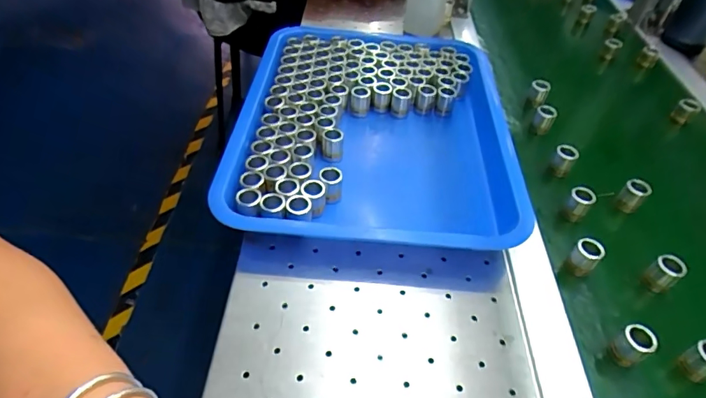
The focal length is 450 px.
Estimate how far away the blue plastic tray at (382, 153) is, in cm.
52.8
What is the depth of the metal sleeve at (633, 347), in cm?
36.2
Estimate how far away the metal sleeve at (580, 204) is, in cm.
47.0
